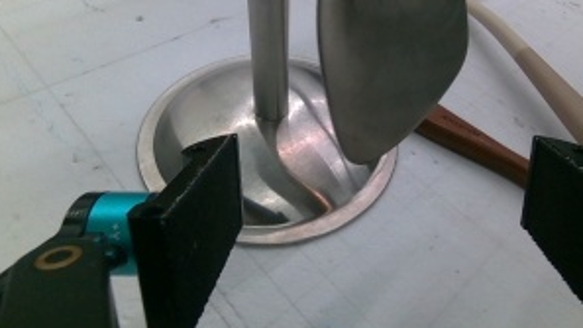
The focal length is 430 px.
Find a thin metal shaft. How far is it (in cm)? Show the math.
Pixel: (275, 6)
Endpoints: (250, 13), (287, 13)
Apparent size = 287 - 250 = 37 px
True size ≈ 1.7 cm
Distance = focal length · true size / apparent size = 430 · 1.7 / 37 = 19.8 cm
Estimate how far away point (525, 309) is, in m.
0.197
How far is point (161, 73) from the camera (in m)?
0.281
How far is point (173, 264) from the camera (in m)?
0.070
